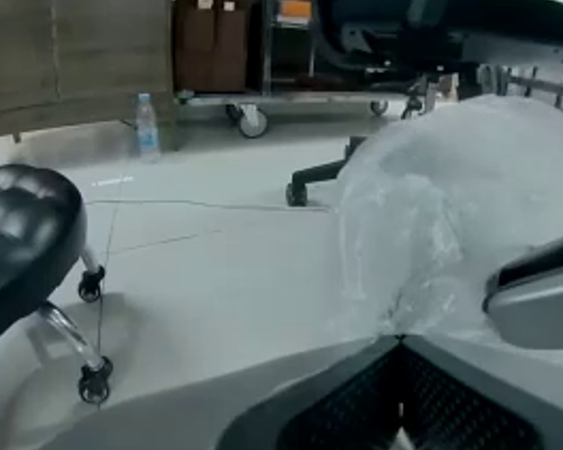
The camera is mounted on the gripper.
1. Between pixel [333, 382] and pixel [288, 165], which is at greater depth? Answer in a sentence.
Pixel [288, 165] lies farther out.
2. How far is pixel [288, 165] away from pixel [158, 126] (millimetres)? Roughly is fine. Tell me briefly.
Close to 481 millimetres.
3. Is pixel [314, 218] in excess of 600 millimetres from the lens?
Yes.
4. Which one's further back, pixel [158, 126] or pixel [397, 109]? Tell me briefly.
Looks like pixel [397, 109].
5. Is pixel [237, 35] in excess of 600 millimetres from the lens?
Yes.
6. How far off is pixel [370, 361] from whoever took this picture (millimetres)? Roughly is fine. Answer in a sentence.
Its depth is about 94 millimetres.
